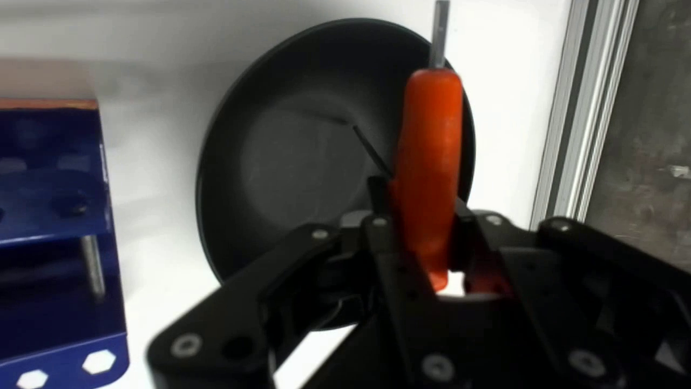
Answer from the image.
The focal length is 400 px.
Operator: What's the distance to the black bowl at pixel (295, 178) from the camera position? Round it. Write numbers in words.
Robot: Twenty-five centimetres.
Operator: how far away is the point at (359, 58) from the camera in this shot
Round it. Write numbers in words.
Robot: Twenty-three centimetres.
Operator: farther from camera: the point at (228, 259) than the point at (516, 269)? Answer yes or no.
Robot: Yes.
